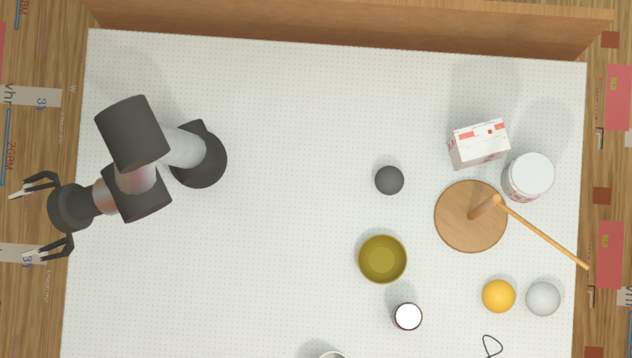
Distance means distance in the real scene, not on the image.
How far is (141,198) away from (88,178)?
521 millimetres

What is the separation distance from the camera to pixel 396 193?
2.804 metres

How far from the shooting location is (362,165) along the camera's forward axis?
2842 millimetres

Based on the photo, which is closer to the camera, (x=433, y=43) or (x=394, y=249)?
(x=394, y=249)

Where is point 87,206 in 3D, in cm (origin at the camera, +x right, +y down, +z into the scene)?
(-38.0, 4.6, 242.9)

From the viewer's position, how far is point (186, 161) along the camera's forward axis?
2556 mm

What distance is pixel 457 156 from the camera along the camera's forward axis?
272.3 centimetres

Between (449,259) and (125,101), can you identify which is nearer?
(125,101)

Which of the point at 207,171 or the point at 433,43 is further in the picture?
the point at 433,43

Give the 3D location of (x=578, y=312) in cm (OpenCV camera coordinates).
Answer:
(63.1, 32.0, 350.9)

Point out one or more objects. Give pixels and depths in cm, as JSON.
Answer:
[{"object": "can", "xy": [406, 316], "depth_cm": 268.0}]

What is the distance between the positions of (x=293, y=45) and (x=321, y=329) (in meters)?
0.557

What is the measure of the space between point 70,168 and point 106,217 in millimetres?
745

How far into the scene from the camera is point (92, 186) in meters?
2.434

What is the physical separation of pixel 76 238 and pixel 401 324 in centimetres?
65.7

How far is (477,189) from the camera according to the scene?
2.822 meters

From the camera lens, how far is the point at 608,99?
11.673 ft

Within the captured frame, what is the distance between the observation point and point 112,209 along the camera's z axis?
2.404 metres
